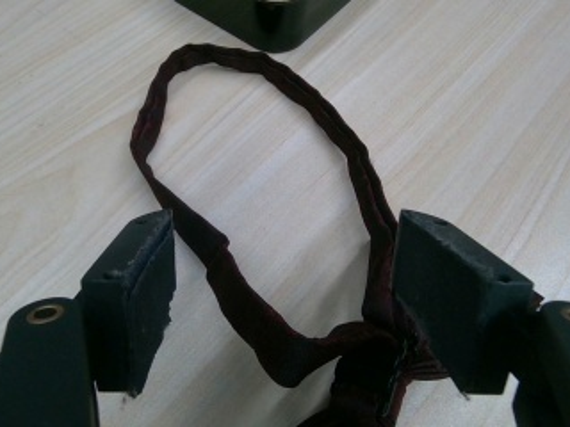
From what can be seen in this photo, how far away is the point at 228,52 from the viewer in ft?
0.661

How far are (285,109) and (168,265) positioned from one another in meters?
0.125

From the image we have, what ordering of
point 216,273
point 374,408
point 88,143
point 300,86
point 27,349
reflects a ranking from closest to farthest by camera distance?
point 27,349 < point 374,408 < point 216,273 < point 88,143 < point 300,86

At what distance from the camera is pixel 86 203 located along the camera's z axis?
0.165 metres

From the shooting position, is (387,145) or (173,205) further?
(387,145)

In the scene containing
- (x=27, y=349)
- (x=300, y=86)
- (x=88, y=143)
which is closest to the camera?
(x=27, y=349)

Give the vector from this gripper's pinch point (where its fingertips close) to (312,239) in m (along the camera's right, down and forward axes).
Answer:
(0.012, 0.003, 0.051)

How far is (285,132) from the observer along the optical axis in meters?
0.189

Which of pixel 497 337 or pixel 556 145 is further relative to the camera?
pixel 556 145

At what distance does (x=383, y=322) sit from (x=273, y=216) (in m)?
0.063

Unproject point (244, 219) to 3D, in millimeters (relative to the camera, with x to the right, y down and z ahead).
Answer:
(-18, 3, 167)

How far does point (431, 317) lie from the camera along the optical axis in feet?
0.290

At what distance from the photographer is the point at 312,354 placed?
5.10 inches

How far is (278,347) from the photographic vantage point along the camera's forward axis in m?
0.137

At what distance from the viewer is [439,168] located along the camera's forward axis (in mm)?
185

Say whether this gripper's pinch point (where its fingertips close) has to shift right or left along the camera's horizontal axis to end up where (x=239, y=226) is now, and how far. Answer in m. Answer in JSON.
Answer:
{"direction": "left", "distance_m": 0.019}

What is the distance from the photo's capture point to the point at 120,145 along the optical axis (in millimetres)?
180

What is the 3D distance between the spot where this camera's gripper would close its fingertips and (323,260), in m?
0.051

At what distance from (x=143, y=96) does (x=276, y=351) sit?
14.1 cm

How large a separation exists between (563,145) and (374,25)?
11.4cm

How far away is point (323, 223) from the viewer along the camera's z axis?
0.169m

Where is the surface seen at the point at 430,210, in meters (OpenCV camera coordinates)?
(0.063, -0.001, 0.175)

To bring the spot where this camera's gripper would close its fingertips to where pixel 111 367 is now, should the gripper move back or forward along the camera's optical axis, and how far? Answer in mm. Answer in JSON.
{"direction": "back", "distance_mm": 45}

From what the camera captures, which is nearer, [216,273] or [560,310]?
[560,310]

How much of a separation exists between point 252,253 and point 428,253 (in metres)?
0.085

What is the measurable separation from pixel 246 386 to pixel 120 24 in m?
0.206

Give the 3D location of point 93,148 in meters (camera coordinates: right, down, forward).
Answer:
(-0.092, -0.031, 0.178)
